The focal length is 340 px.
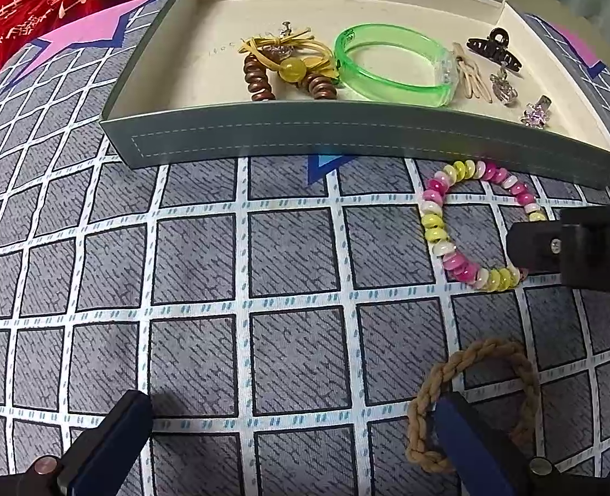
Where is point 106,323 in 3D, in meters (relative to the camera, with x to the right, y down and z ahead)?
(-0.080, 0.028, 0.118)

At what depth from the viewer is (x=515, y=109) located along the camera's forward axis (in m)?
0.18

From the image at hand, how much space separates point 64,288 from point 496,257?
7.70 inches

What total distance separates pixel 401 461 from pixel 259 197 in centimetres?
11.9

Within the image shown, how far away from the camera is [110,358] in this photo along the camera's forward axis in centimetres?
11.2

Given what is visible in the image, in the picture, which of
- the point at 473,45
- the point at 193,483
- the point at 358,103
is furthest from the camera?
the point at 473,45

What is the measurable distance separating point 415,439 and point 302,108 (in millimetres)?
129

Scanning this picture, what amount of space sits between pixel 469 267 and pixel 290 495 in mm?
110

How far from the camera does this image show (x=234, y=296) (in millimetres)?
125

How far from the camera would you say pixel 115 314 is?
120mm

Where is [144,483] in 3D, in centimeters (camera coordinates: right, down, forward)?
(-5.9, 8.4, 9.1)

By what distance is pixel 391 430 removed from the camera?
0.10 metres

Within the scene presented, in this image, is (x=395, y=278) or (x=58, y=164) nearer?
(x=395, y=278)

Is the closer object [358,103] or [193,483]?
[193,483]

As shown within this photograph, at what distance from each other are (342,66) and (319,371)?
15.5 cm

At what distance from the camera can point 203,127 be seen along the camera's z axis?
0.13 meters

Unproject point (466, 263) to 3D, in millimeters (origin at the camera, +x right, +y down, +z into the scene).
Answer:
(66, 5, 127)

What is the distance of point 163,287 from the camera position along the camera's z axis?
12.5 cm

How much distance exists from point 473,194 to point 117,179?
0.572ft

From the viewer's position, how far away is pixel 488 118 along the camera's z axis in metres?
0.12

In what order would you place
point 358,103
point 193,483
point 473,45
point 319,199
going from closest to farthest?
point 193,483, point 358,103, point 319,199, point 473,45

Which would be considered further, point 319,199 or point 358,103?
point 319,199

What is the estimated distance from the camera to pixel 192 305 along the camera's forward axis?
0.402ft
